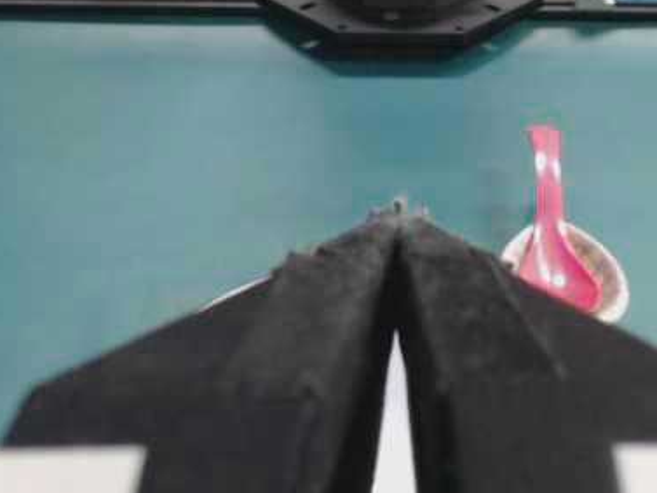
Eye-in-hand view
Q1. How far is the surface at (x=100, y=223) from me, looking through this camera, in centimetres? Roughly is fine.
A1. 59 centimetres

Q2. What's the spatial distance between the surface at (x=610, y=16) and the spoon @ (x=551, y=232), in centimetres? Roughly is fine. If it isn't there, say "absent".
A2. 31 centimetres

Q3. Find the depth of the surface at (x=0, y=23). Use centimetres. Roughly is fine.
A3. 81 centimetres

